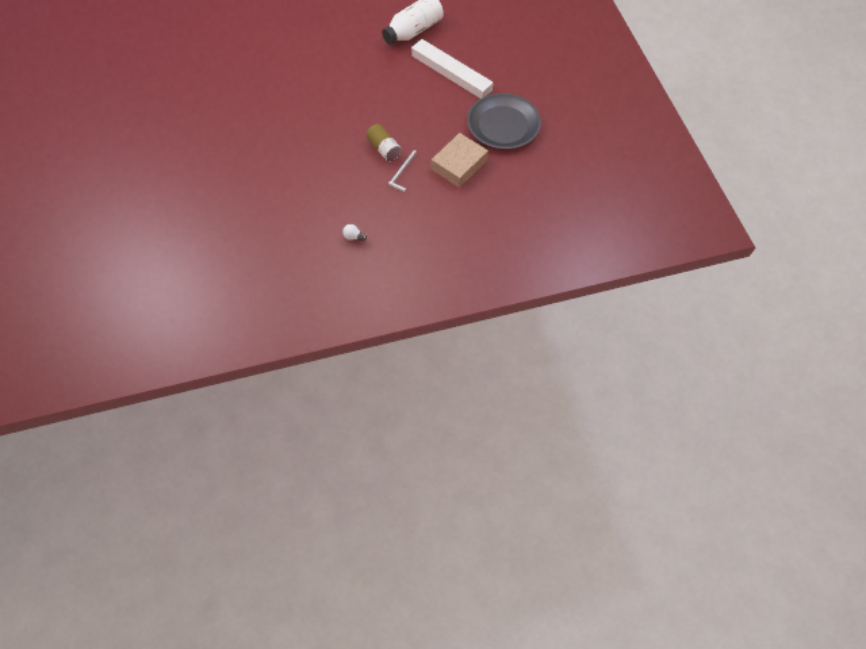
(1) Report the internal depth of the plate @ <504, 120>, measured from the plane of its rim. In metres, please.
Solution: 0.01 metres.
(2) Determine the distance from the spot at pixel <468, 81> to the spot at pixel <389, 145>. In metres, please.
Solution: 0.21 metres.
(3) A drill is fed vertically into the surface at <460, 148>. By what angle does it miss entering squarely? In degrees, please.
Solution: 0 deg.
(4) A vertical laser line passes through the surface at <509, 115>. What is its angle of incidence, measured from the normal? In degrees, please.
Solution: 0 deg.
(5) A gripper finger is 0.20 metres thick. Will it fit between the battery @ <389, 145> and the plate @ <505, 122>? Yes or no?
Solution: No.
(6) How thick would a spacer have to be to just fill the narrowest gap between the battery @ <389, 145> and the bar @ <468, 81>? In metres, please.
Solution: 0.18 metres.
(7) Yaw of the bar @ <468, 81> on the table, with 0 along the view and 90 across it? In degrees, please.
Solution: 49 deg.
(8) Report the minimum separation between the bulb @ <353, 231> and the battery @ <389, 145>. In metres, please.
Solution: 0.15 metres.
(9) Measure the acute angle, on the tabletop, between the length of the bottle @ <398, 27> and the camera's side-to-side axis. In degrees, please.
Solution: 43 deg.
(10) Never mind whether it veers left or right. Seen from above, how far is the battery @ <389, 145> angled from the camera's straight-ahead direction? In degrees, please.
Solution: 36 deg.
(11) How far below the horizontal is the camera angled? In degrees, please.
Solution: 63 deg.
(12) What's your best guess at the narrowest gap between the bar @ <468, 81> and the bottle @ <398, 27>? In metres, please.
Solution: 0.02 metres.
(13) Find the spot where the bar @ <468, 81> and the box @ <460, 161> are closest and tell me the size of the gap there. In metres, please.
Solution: 0.11 metres.
